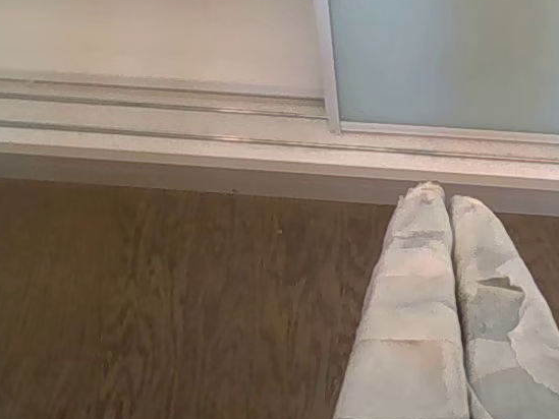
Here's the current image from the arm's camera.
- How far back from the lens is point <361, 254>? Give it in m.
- 0.767 m
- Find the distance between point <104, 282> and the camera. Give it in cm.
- 80.1 cm
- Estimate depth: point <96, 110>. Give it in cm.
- 83.3 cm
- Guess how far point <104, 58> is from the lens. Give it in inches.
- 34.0 in
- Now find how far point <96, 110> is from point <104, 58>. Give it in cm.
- 7.5 cm
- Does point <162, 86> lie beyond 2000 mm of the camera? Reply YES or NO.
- NO
